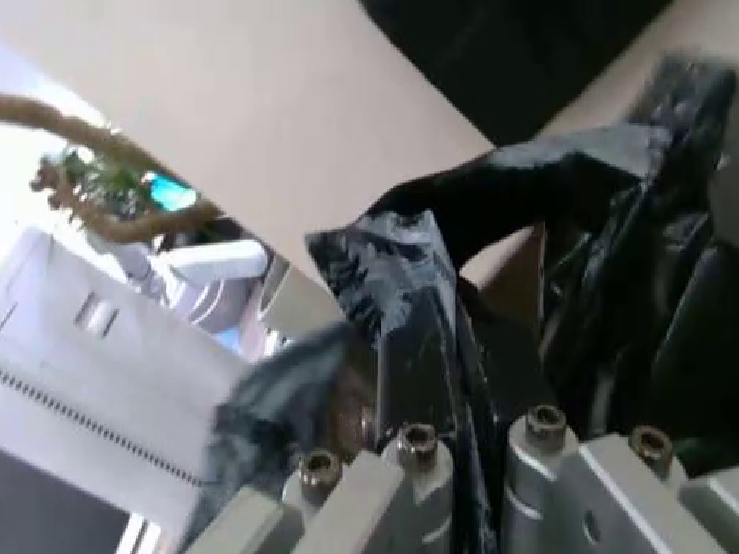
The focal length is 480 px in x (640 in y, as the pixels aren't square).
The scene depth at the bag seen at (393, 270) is thirteen centimetres.
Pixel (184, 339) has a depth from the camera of one hundred twenty-six centimetres.
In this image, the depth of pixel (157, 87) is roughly sixty-six centimetres.
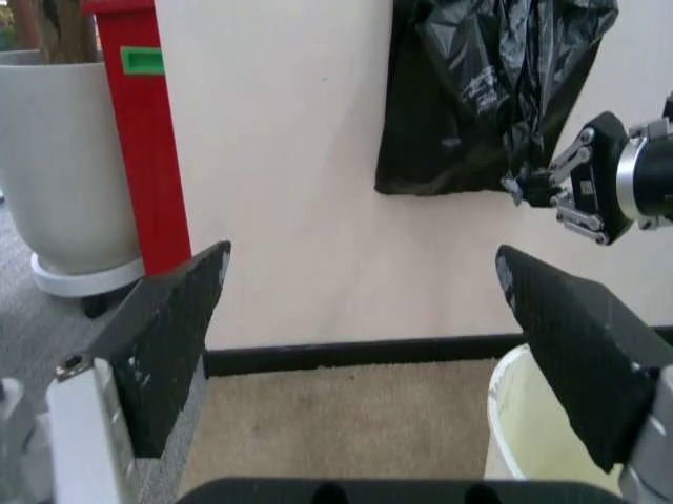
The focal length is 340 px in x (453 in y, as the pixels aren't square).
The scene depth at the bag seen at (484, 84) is forty-five centimetres.
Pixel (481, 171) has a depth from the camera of sixty-five centimetres.
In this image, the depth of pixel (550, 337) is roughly ten centimetres.
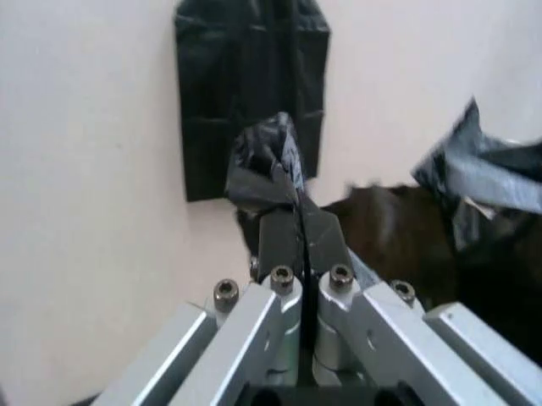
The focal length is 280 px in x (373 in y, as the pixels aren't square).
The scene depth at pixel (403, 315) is seven centimetres.
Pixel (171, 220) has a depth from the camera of fifty-six centimetres.
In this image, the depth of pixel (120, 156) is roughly forty-nine centimetres.
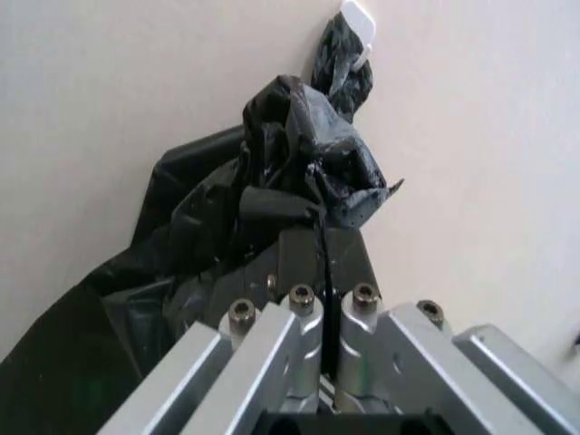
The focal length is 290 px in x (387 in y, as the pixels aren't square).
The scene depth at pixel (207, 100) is thirty centimetres.
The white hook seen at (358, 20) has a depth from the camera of thirty-three centimetres.
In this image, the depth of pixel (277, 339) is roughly seven centimetres.
